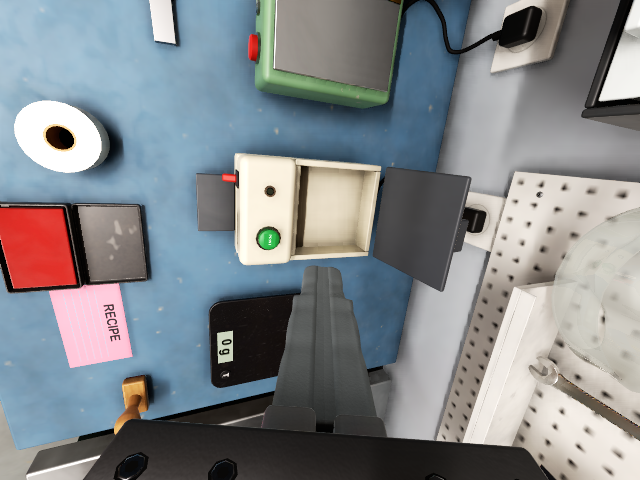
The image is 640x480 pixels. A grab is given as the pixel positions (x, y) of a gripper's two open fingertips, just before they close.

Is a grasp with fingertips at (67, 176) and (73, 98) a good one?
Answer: Yes

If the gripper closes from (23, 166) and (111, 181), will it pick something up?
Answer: No

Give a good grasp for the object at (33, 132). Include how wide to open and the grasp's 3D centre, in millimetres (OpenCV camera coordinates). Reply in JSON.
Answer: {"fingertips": [[58, 94], [79, 178]], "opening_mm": 90, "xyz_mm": [-285, -115, 314]}

